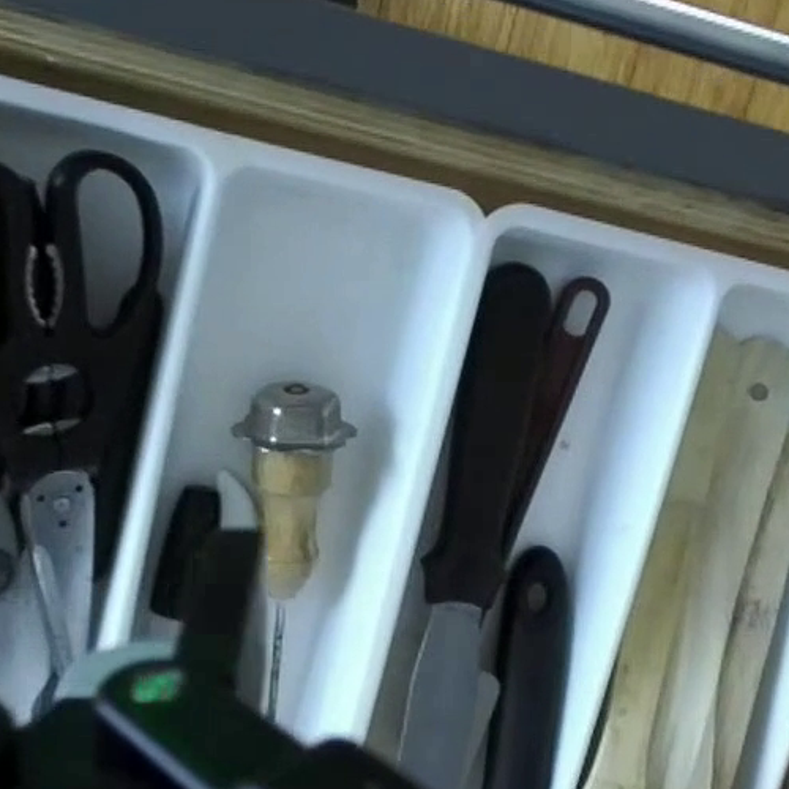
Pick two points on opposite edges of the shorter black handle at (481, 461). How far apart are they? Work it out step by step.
True size ≈ 13.3 cm
Edges: (456, 600), (519, 263)
Apparent size = √((519 − 456)² + (600 − 263)²) = 343 px
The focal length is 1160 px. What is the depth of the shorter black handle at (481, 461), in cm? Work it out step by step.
Distance from the camera = focal length × true size ÷ apparent size = 1160 × 13.3 ÷ 343 = 45.0 cm
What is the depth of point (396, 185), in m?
0.40
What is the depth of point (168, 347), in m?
0.40
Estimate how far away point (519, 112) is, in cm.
34.1
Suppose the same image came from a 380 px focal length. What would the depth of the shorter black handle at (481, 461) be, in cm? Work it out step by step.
Distance from the camera = focal length × true size ÷ apparent size = 380 × 13.3 ÷ 343 = 14.7 cm
